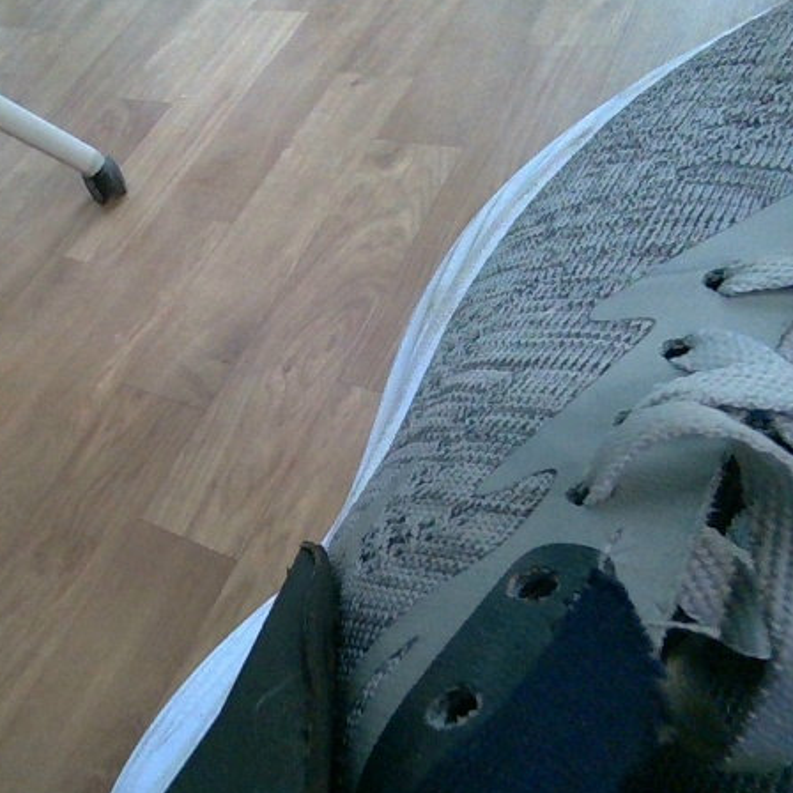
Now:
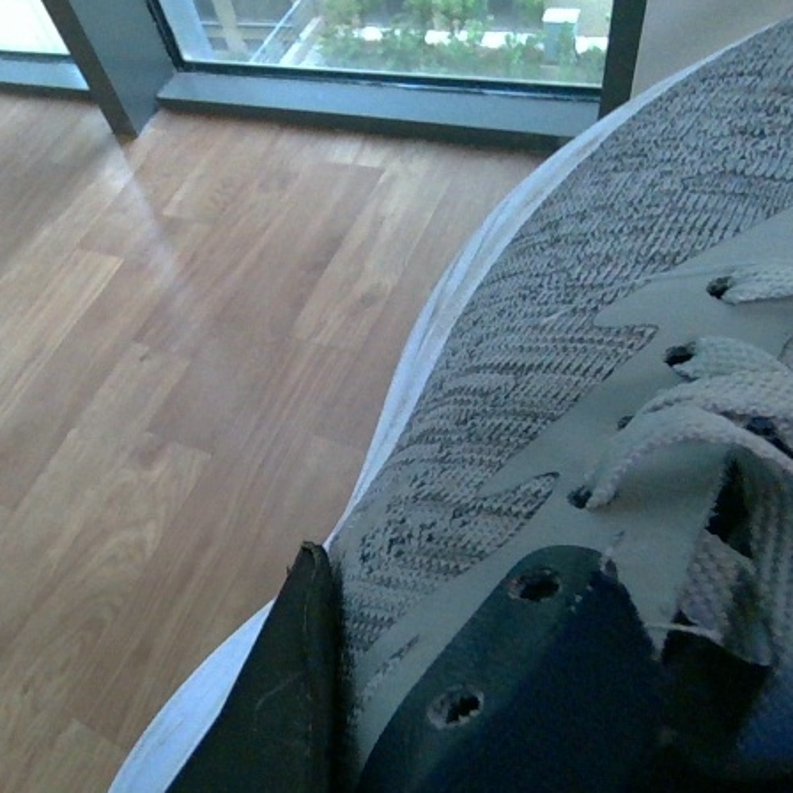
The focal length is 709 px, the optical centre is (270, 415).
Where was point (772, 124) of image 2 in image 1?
moved
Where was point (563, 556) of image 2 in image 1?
on the gripper
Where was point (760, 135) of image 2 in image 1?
moved
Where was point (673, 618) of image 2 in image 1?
on the gripper
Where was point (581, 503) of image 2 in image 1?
on the gripper
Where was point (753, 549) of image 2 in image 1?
on the gripper
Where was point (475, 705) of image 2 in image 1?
on the gripper
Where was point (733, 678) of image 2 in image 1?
on the gripper
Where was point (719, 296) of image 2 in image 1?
on the gripper
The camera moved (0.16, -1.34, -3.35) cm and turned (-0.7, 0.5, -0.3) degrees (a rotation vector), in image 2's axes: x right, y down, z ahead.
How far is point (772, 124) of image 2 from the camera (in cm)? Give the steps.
Same point in image 1: it moved, so can't triangulate
Estimated depth ≈ 11.5 cm
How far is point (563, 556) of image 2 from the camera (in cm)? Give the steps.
Same point in image 1: it moves with the camera, so can't triangulate
Estimated depth ≈ 7.0 cm
